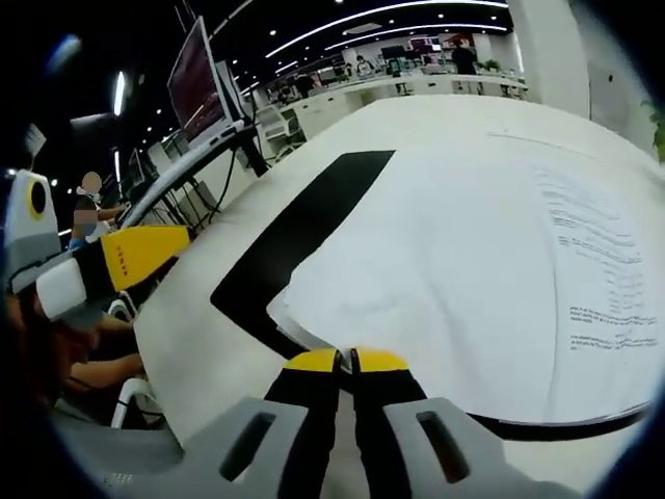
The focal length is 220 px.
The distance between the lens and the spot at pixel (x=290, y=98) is 4011 mm.
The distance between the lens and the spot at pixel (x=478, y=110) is 413 mm.
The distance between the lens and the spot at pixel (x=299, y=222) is 246 mm.
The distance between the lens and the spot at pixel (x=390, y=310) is 132 mm.
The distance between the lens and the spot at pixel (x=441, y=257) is 146 mm.
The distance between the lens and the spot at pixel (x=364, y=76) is 4155 mm.
